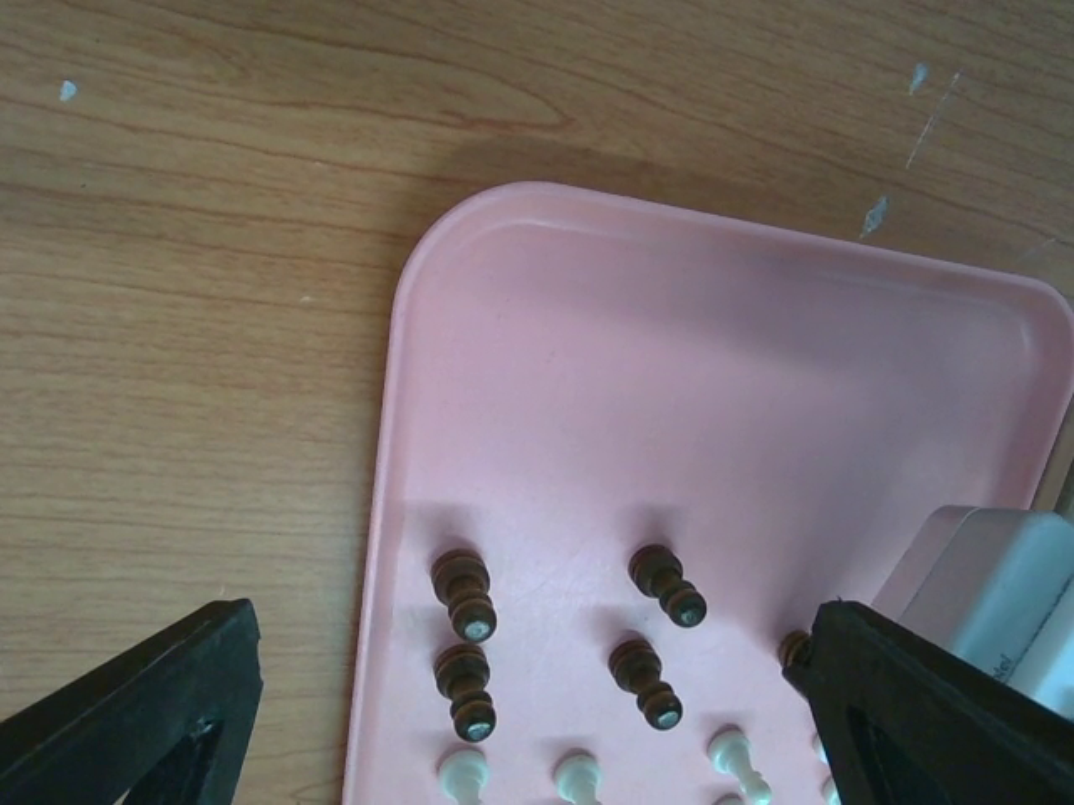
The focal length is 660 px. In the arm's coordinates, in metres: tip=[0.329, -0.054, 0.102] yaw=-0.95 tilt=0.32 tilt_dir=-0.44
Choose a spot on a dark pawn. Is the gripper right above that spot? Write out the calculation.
Dark pawn: at (655, 566)
Going straight down, the gripper lands at: (444, 449)
Gap right in the image ≈ 0.060 m
Gap up in the image ≈ -0.040 m
Image right, in the arm's axes = (cos(yaw), sin(yaw)) = (cos(-0.95), sin(-0.95)) = (0.582, -0.813)
Image up, in the arm's axes = (-sin(yaw), cos(yaw)) = (0.813, 0.582)
Move = gap right · image right + gap up · image up = 0.060 · (0.582, -0.813) + (-0.040) · (0.813, 0.582) = (0.002, -0.072) m
Target = tip + move = (0.329, -0.054) + (0.002, -0.072) = (0.331, -0.126) m
Distance to move = √(0.002² + (-0.072)²) = 0.072 m
Lined up (within 0.02 m)? 0.072 ≥ 0.02, so no
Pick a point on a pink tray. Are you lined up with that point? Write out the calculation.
Pink tray: at (621, 373)
Going straight down, the gripper lands at: (444, 449)
Gap right in the image ≈ 0.051 m
Gap up in the image ≈ 0.018 m
Image right, in the arm's axes = (cos(yaw), sin(yaw)) = (cos(-0.95), sin(-0.95)) = (0.582, -0.813)
Image up, in the arm's axes = (-sin(yaw), cos(yaw)) = (0.813, 0.582)
Move = gap right · image right + gap up · image up = 0.051 · (0.582, -0.813) + 0.018 · (0.813, 0.582) = (0.044, -0.031) m
Target = tip + move = (0.329, -0.054) + (0.044, -0.031) = (0.373, -0.085) m
Distance to move = √(0.044² + (-0.031)²) = 0.054 m
Lined up (within 0.02 m)? 0.054 ≥ 0.02, so no
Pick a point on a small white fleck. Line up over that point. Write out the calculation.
Small white fleck: at (875, 217)
Going straight down, the gripper lands at: (444, 449)
Gap right in the image ≈ 0.131 m
Gap up in the image ≈ 0.059 m
Image right, in the arm's axes = (cos(yaw), sin(yaw)) = (cos(-0.95), sin(-0.95)) = (0.582, -0.813)
Image up, in the arm's axes = (-sin(yaw), cos(yaw)) = (0.813, 0.582)
Move = gap right · image right + gap up · image up = 0.131 · (0.582, -0.813) + 0.059 · (0.813, 0.582) = (0.124, -0.072) m
Target = tip + move = (0.329, -0.054) + (0.124, -0.072) = (0.453, -0.126) m
Distance to move = √(0.124² + (-0.072)²) = 0.143 m
Already lined up (within 0.02 m)? 0.143 ≥ 0.02, so no
